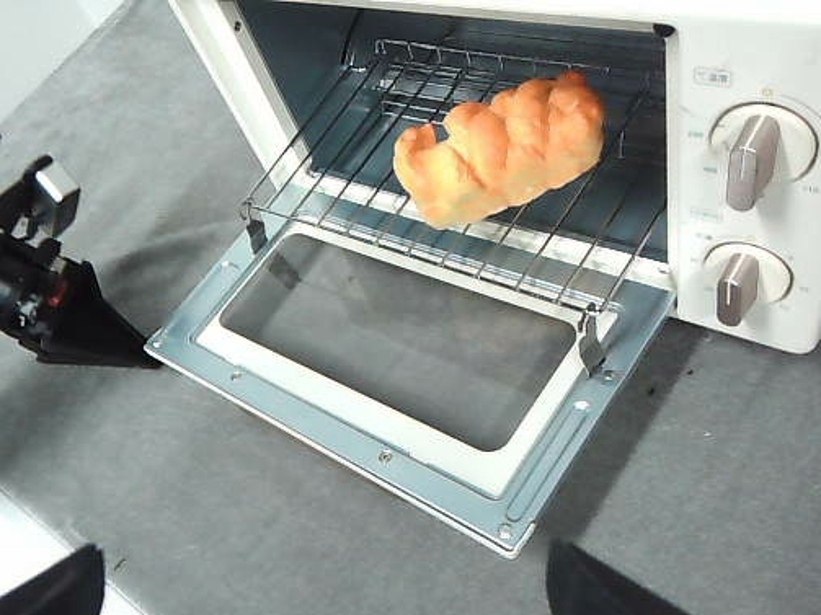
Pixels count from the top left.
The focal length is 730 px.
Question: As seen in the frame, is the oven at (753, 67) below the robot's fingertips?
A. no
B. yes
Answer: A.

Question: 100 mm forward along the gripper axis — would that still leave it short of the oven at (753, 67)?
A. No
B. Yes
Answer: B.

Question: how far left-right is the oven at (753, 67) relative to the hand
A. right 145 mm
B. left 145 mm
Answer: A.

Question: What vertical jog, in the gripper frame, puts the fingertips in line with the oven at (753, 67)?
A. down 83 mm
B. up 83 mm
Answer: B.

